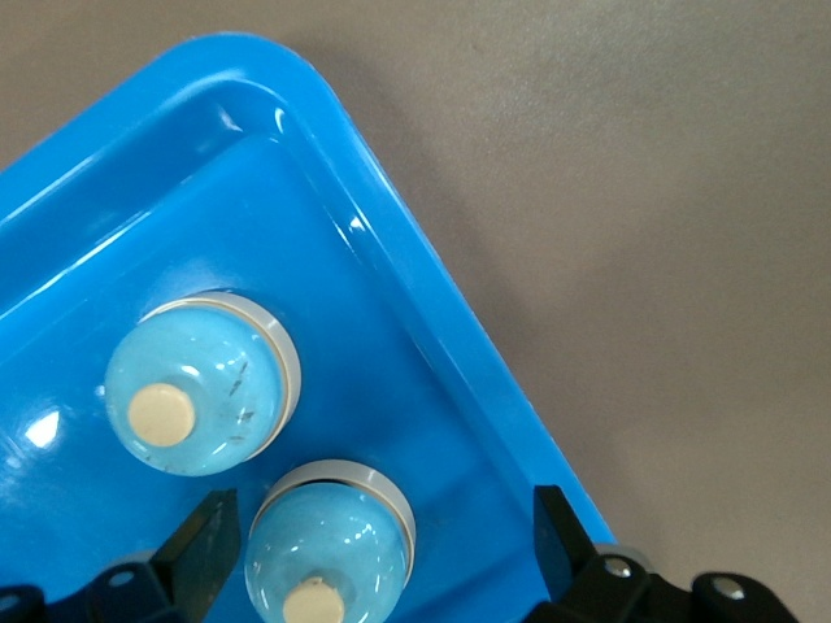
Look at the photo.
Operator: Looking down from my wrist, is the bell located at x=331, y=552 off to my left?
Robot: yes
